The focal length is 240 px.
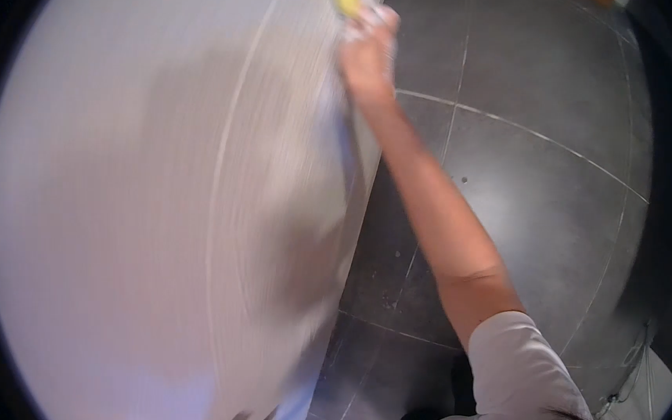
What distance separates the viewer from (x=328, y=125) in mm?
276

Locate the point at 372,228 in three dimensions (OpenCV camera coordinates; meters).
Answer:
(0.089, 0.046, 0.590)

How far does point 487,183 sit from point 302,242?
437 millimetres

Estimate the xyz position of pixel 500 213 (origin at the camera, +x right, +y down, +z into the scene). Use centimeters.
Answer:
(38.4, 0.8, 47.2)

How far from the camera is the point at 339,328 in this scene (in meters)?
0.659

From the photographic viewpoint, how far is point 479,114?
463mm

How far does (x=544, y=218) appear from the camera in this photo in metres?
0.424

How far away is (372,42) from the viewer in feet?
0.616

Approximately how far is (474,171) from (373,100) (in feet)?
1.292

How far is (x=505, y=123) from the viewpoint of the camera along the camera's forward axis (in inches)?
17.29

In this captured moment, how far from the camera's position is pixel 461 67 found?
1.512 ft

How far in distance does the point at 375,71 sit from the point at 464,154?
1.284 ft

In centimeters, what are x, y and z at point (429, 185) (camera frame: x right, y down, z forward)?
(9.1, -2.5, 22.4)

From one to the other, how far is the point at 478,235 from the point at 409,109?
0.404 metres

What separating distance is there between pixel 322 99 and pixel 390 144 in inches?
3.57

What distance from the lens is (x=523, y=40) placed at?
375 millimetres

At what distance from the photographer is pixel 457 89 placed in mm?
474

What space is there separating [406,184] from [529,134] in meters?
0.454
